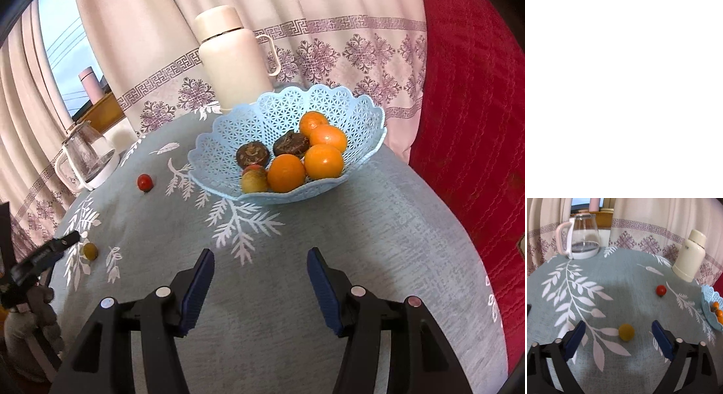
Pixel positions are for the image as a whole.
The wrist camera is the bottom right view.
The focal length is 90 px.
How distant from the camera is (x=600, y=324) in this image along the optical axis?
154 millimetres

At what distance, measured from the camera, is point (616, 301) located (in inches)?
7.86

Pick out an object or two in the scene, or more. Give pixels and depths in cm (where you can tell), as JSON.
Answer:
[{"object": "red tomato", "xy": [661, 290], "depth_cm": 22.8}, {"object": "glass jug", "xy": [582, 237]}, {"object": "cream flask", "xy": [689, 256], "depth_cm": 29.6}, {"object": "small yellow fruit", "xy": [626, 332], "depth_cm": 13.5}]

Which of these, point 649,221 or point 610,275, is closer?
point 610,275

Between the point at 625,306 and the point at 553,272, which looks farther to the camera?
the point at 553,272

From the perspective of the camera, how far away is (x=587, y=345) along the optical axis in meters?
0.122

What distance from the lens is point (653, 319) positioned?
0.184m

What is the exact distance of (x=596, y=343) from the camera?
0.129 metres

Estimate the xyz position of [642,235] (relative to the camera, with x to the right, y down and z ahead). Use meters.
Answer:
(0.107, -0.358, 0.457)

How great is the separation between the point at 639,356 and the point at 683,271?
1.264 feet

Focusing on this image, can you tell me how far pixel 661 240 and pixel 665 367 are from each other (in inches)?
23.05

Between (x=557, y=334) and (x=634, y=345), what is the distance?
13.3cm

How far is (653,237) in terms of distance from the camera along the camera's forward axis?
1.485 ft

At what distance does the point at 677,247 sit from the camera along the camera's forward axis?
0.495m

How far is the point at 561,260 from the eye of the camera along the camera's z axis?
0.288m

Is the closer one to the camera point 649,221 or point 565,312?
point 565,312

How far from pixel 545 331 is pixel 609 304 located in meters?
0.144

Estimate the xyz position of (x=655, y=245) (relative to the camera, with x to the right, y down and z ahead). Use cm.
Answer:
(19.3, -30.4, 48.6)
